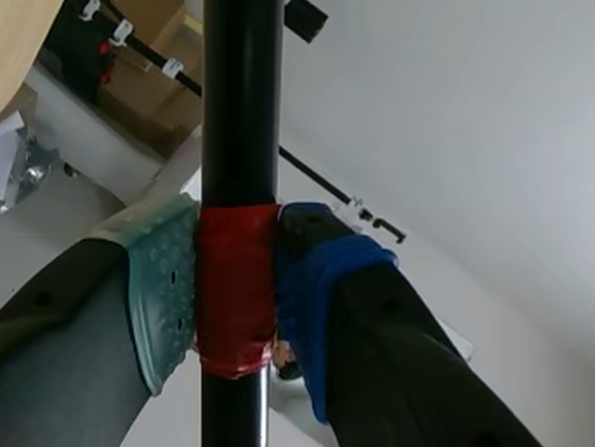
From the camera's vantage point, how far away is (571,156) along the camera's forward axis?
5.756 ft

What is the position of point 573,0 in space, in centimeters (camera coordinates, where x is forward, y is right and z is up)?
(139.3, 57.6, 46.6)

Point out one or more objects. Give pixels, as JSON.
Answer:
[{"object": "rod", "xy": [243, 52]}]

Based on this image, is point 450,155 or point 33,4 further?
point 450,155

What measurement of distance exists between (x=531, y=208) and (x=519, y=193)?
0.241ft

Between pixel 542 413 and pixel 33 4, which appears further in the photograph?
pixel 542 413

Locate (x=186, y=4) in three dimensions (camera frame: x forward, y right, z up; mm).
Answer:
(2239, -369, 731)

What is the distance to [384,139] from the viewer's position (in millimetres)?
2172

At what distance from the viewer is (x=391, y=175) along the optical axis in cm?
231.5

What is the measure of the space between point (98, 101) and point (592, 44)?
1605 millimetres

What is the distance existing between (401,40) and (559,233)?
2.535ft

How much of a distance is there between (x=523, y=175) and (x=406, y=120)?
1.229 ft

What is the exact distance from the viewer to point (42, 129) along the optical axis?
2144 millimetres

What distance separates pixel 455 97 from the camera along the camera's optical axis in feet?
6.018

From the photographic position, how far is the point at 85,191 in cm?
233.5

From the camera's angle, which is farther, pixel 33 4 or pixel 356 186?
pixel 356 186

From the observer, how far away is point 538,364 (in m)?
2.558

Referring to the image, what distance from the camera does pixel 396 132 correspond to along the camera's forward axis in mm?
2109
